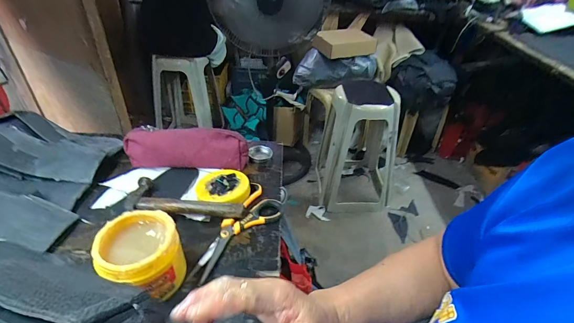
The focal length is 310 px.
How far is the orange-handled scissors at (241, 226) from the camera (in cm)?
49.6
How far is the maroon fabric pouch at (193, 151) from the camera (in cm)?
60.2
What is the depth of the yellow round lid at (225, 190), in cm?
55.0
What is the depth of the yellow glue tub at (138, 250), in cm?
39.9
